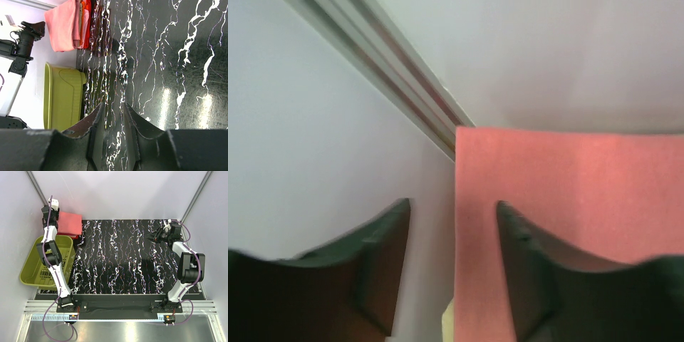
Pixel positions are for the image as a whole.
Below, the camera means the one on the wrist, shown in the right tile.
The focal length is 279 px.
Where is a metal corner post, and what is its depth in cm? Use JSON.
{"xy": [392, 78], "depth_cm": 20.8}
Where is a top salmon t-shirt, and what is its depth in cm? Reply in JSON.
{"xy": [570, 193], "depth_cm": 16.9}
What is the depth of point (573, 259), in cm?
7.5
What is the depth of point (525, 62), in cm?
19.7
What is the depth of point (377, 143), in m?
0.21
